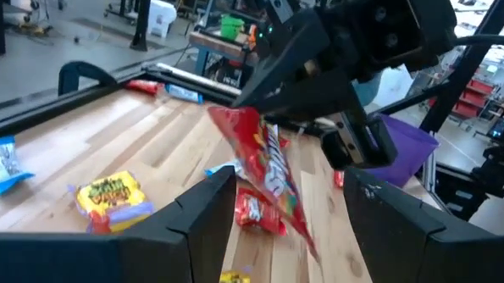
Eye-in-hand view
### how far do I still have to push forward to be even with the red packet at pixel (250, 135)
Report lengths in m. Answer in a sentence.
Looking down the gripper's axis, the fingertips are behind the red packet at pixel (250, 135) by 0.029 m.

